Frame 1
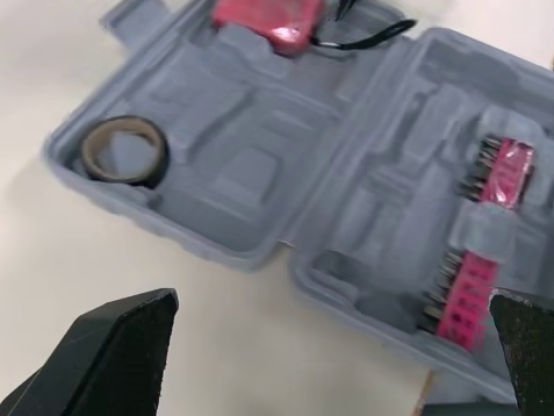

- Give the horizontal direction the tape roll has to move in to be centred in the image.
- right
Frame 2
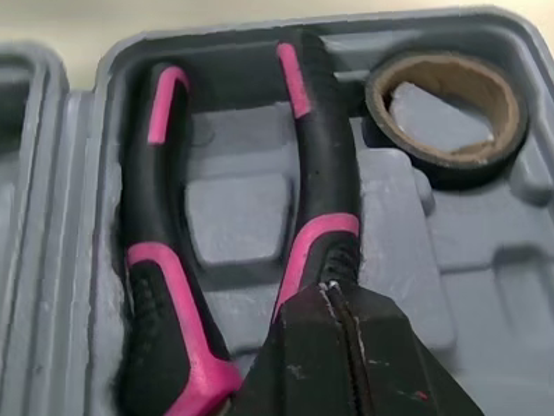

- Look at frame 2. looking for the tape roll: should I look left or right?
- right
